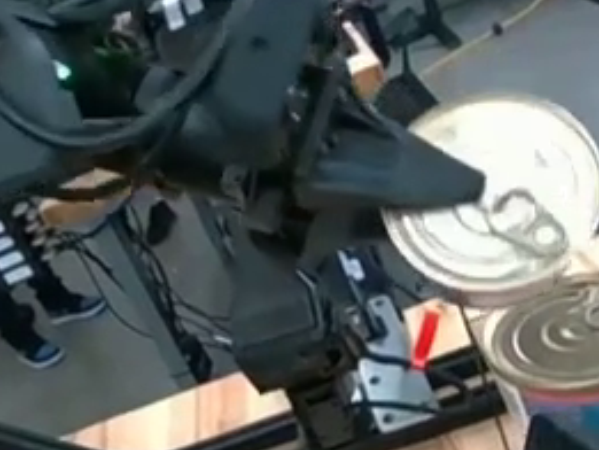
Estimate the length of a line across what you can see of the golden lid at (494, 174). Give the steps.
Real size ≈ 8.4 cm
Edge pixels: (494, 95), (494, 292)
Apparent size = 292 - 95 = 197 px
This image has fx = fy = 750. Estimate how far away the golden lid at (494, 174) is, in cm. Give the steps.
Depth = focal length · real size / apparent size = 750 · 8.4 / 197 = 32.0 cm
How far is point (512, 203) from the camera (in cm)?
30.2
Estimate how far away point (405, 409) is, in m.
0.61
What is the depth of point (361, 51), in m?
1.55
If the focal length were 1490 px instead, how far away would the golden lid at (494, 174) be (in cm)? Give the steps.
Depth = focal length · real size / apparent size = 1490 · 8.4 / 197 = 63.5 cm
